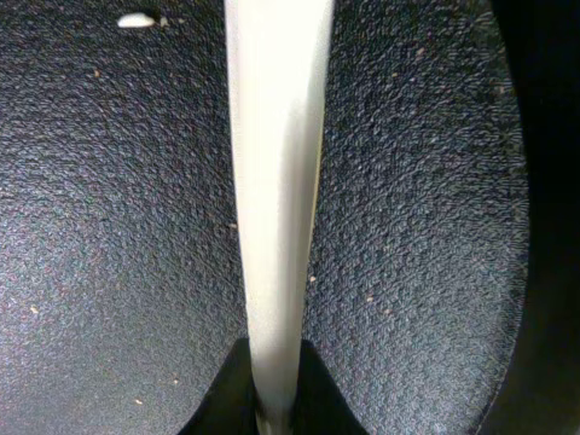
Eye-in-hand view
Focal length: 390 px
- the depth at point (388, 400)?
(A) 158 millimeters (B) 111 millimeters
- B
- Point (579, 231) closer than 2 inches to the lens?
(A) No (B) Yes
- A
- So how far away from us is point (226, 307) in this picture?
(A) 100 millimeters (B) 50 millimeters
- A
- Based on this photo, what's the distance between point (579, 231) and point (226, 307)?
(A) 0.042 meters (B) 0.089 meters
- B
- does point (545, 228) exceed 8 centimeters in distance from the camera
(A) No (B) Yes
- B
